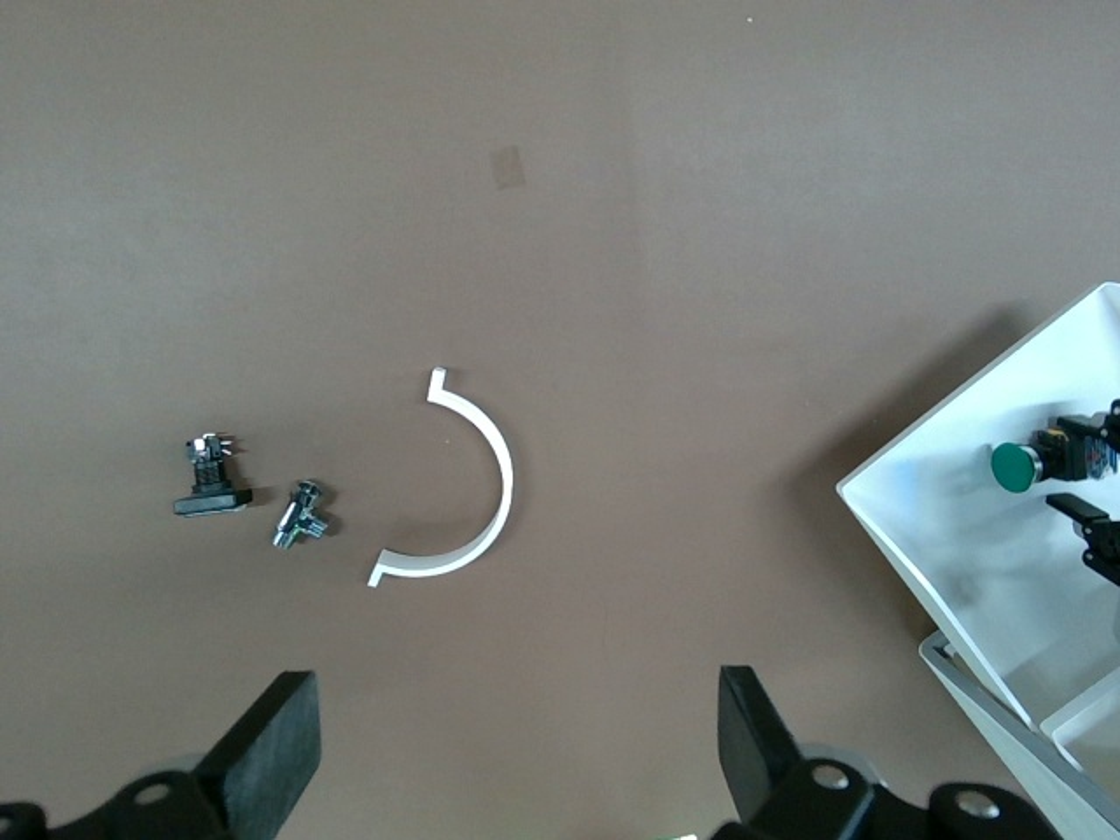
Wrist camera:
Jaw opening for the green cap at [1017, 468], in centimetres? About 3.8 cm.
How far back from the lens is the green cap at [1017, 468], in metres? About 0.517 m.
